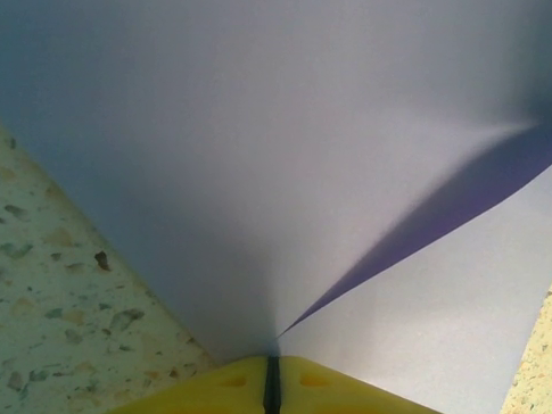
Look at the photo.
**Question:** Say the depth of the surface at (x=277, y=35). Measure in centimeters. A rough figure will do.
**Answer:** 7 cm

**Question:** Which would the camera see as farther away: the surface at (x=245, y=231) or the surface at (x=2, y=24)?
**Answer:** The surface at (x=245, y=231)

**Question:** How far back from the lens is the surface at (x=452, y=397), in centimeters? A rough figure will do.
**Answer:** 12 cm

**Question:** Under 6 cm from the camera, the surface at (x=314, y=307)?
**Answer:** No

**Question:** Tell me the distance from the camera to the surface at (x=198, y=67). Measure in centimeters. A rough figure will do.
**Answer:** 7 cm

